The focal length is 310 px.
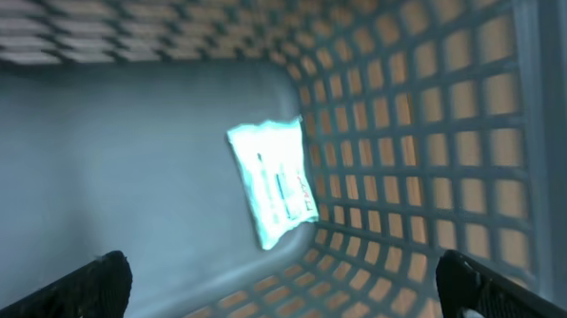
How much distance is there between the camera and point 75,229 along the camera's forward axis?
245mm

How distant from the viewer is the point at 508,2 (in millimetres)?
179

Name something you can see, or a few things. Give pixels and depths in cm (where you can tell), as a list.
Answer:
- pale blue-white packet (273, 180): 32.5 cm
- grey mesh basket (437, 101)

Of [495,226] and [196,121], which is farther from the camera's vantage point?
[196,121]

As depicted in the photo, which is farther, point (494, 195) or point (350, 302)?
point (350, 302)

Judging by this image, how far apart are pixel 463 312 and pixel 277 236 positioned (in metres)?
0.253

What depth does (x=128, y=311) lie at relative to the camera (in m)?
0.262

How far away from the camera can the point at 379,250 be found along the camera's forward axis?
0.951ft

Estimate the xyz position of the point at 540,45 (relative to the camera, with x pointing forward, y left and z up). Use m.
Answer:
(0.175, -0.149, 0.066)

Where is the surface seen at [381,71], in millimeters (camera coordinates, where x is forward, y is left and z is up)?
(256, -81, 73)

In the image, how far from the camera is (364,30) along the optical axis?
25.1 cm

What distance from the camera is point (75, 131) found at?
0.246m

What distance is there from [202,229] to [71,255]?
0.344ft

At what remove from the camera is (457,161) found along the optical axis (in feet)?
0.743

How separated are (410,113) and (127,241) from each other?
0.852 ft

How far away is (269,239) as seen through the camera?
1.060 feet

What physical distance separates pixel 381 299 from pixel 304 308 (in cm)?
6.6

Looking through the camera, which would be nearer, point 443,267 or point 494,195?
point 443,267
